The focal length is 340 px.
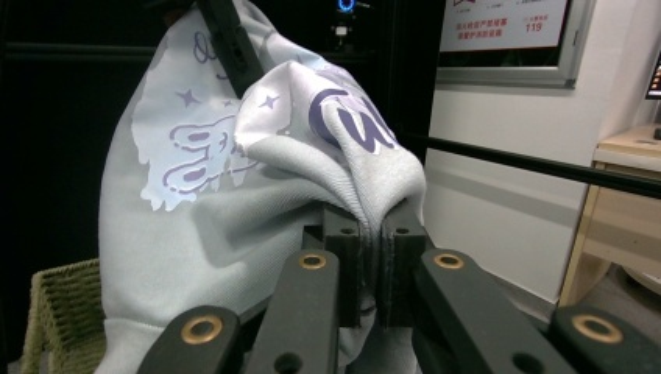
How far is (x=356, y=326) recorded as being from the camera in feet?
0.29

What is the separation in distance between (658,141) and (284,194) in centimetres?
159.9

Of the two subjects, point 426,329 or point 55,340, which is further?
point 55,340

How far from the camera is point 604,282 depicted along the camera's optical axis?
1586mm

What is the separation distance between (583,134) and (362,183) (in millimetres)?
1426

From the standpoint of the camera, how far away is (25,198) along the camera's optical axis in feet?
2.34

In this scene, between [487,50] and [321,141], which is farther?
[487,50]

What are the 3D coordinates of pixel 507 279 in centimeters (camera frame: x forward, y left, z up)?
(150.3, -79.1, -41.5)

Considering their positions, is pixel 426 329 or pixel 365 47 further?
pixel 365 47

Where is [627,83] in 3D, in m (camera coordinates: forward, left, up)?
(1.200, -1.061, 0.369)

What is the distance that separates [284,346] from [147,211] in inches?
4.14

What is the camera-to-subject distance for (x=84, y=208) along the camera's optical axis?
789mm

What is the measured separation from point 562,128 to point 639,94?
1.379 feet

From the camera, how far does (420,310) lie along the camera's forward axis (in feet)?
0.26

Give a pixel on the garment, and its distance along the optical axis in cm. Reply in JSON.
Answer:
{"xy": [374, 195], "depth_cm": 9.4}

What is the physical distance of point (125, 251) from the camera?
0.12 m

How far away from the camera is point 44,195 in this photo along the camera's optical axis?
73.4cm

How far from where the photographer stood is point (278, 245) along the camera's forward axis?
11.3 centimetres
